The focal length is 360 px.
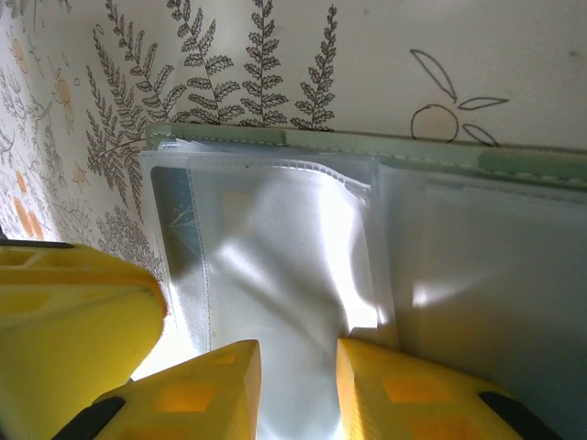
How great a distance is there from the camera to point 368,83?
2.74 inches

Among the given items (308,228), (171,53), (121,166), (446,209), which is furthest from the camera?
(121,166)

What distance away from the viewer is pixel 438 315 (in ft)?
0.23

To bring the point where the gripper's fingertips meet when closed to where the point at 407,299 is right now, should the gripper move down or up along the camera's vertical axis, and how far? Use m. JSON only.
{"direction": "up", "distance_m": 0.019}

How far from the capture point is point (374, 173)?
2.80 inches

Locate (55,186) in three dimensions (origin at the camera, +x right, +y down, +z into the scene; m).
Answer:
(-0.157, -0.022, 0.232)

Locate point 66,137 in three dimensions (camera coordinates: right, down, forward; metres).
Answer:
(-0.123, -0.044, 0.190)

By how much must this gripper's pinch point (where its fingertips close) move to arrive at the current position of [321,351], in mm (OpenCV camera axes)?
(6, 0, 4)

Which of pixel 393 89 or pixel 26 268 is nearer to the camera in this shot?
pixel 393 89

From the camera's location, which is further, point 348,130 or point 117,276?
point 117,276

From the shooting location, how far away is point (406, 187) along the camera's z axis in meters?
0.07

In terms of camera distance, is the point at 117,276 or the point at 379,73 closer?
the point at 379,73

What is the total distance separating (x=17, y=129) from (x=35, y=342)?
0.25 metres

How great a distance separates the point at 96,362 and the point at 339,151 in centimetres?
7.3

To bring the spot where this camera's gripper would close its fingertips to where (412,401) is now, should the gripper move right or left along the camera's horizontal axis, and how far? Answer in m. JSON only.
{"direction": "right", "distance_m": 0.020}

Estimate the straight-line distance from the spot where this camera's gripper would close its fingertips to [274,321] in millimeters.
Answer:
15

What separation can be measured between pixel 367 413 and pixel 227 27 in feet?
0.30

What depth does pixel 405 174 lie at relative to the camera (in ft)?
0.22

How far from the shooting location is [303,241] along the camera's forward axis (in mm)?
87

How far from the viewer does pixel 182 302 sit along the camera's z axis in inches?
5.35

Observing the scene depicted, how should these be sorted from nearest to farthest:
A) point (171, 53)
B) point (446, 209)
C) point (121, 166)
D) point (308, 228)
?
1. point (446, 209)
2. point (308, 228)
3. point (171, 53)
4. point (121, 166)

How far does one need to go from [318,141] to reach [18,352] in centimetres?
7.4

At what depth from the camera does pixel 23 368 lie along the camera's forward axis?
0.226 feet

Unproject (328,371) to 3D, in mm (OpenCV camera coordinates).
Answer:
(9, 42, 98)

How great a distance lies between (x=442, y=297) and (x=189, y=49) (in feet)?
0.30

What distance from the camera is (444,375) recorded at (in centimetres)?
6.9

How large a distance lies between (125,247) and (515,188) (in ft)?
0.58
